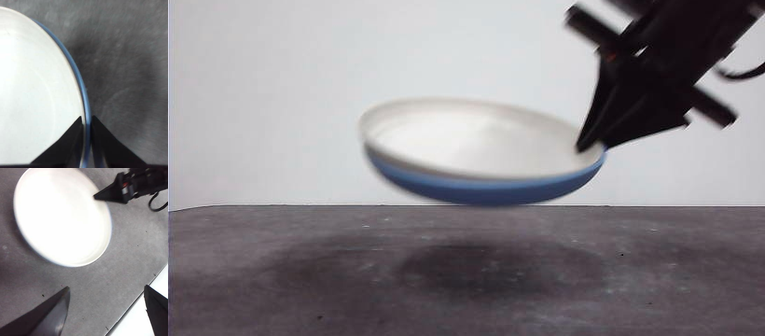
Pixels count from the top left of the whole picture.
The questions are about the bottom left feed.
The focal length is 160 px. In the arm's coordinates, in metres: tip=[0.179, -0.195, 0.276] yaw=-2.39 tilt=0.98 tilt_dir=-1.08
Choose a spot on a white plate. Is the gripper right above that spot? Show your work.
White plate: pixel (61, 215)
Where the gripper would land: (63, 331)
Offset right in the picture ~ -0.048 m
Offset up in the picture ~ 0.209 m
Picture right, in the arm's axes = (cos(yaw), sin(yaw)) = (cos(-2.39), sin(-2.39)) = (-0.731, -0.683)
Picture up, in the arm's axes = (-sin(yaw), cos(yaw)) = (0.683, -0.731)
Move = offset right * picture right + offset up * picture up = -0.048 * (-0.731, -0.683) + 0.209 * (0.683, -0.731) = (0.178, -0.120) m
New position = tip + move = (0.179, -0.195) + (0.178, -0.120) = (0.357, -0.315) m
Length of the move = sqrt(0.178**2 + (-0.120)**2) = 0.215 m
Lined up (within 0.02 m)? 0.215 >= 0.02, so no
